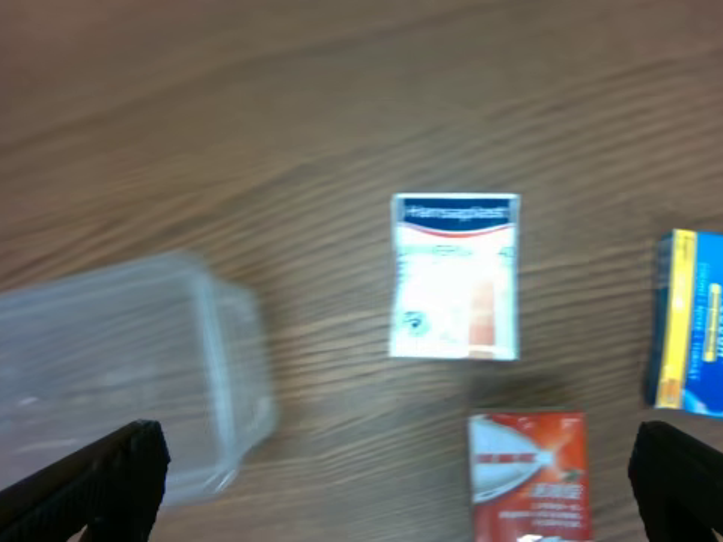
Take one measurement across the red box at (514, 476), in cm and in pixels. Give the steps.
Physical size ~ 7.1 cm
Edges: (470, 476), (588, 476)
Apparent size = 588 - 470 = 118 px
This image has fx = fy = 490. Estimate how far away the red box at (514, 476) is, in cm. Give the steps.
Depth = focal length * physical size / apparent size = 490 * 7.1 / 118 = 29.5 cm
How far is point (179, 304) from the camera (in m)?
0.371
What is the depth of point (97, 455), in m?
0.076
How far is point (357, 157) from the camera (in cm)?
36.7
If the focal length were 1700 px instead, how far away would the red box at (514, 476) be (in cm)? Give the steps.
Depth = focal length * physical size / apparent size = 1700 * 7.1 / 118 = 102.3 cm
